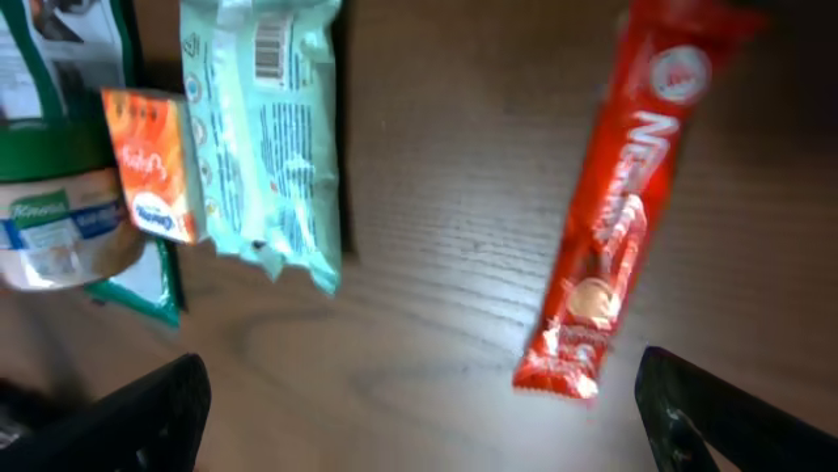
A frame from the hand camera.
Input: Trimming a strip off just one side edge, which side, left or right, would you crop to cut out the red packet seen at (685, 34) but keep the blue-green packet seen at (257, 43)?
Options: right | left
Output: right
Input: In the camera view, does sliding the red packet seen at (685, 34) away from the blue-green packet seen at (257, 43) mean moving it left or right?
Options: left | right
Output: right
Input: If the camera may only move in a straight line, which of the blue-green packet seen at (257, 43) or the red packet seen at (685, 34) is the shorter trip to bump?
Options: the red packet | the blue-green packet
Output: the red packet
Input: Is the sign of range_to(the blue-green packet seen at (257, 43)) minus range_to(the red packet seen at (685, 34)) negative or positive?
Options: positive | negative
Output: positive
